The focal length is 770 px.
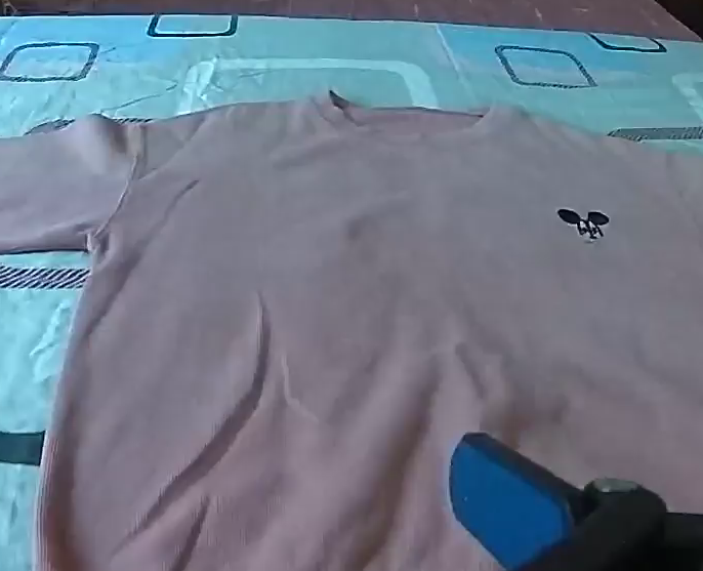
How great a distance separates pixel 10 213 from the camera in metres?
0.542

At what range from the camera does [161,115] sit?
26.75 inches

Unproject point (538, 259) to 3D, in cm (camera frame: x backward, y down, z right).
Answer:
(-49.2, -1.6, 12.4)

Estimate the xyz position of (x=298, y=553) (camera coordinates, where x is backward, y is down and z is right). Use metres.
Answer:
(-0.322, 0.118, -0.020)

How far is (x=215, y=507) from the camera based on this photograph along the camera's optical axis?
1.122 ft

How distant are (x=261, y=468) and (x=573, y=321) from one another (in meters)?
0.204

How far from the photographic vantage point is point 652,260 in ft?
1.595

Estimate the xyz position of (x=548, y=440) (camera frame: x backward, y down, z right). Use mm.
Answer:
(-369, 77, 100)

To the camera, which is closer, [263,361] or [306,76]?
[263,361]

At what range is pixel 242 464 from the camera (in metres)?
0.362

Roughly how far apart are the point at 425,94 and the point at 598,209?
8.94 inches

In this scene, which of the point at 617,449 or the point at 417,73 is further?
the point at 417,73

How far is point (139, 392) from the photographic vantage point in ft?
1.304

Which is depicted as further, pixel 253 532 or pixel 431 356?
pixel 431 356

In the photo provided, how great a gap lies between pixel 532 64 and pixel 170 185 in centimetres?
39.9

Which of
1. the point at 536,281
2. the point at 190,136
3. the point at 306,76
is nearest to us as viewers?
the point at 536,281

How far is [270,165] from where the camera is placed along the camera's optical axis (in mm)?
587

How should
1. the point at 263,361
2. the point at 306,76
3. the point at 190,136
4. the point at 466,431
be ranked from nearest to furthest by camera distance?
the point at 466,431 < the point at 263,361 < the point at 190,136 < the point at 306,76

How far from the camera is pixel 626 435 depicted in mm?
369

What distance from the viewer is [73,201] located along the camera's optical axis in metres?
0.555

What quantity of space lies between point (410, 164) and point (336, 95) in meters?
0.145

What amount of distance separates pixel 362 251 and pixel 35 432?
23.5 cm

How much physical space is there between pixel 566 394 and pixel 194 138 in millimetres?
383
